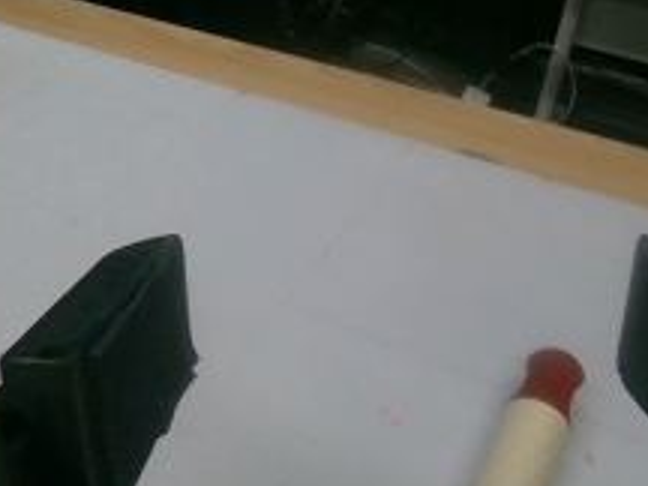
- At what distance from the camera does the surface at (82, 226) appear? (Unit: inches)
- Around 12.8 inches.
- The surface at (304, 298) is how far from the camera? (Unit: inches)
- The surface at (304, 298) sits about 11.4 inches away.
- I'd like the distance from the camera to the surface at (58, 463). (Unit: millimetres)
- 69 millimetres.
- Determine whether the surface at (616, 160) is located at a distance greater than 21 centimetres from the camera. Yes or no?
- yes
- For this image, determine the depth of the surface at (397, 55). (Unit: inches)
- I'd say 72.6 inches.
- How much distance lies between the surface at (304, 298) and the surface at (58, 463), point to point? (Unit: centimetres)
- The distance is about 22.2 centimetres.
